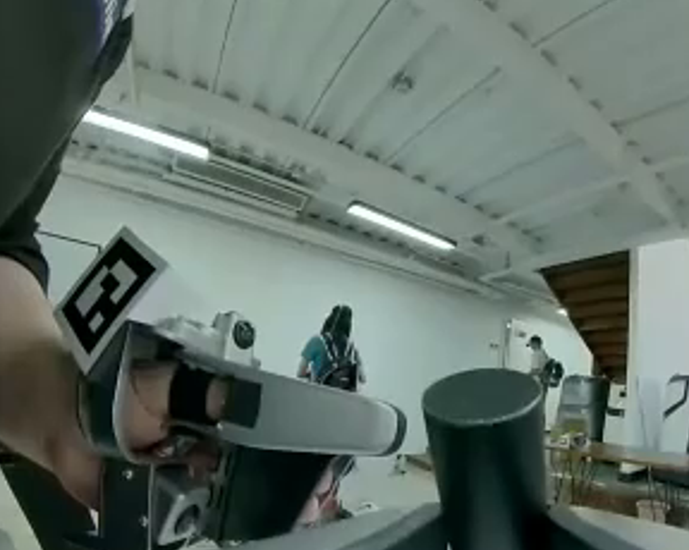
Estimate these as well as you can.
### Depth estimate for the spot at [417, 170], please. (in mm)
3263 millimetres

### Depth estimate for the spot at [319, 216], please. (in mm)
4811 millimetres

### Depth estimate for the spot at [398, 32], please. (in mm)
1921 millimetres

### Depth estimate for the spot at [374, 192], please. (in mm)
3419 millimetres

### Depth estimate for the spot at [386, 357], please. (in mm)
4885 millimetres

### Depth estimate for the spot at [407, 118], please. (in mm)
2613 millimetres

